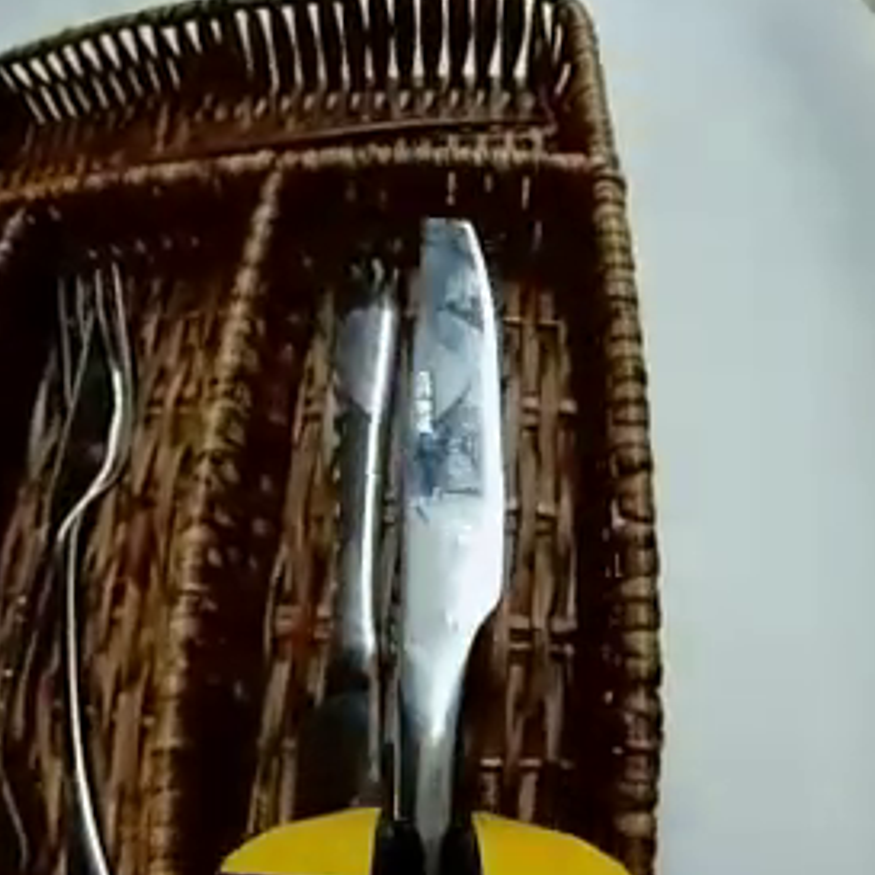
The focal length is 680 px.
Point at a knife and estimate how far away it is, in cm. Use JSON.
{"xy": [453, 485], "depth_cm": 13.1}
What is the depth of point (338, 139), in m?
0.218
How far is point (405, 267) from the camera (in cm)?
18.9
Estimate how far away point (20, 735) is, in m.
0.152
